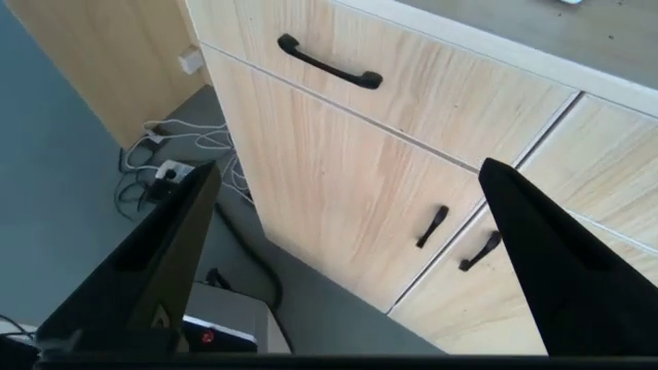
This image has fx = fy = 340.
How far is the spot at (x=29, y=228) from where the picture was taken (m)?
Roughly 1.212 m.
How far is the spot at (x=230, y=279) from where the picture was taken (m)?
Roughly 1.121 m.
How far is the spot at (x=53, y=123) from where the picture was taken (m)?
Roughly 1.463 m.
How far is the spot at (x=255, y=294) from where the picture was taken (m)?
Roughly 1.094 m.
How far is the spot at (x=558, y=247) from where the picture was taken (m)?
Roughly 0.086 m.
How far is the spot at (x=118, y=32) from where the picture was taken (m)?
Roughly 1.121 m.
